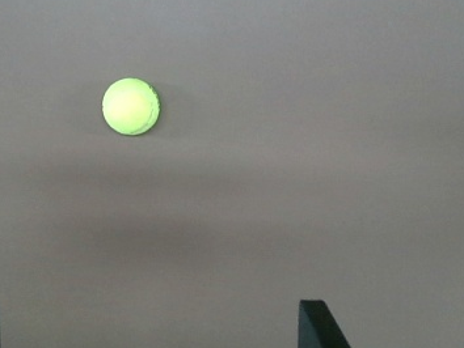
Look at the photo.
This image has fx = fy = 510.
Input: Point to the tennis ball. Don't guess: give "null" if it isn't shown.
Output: [133, 107]
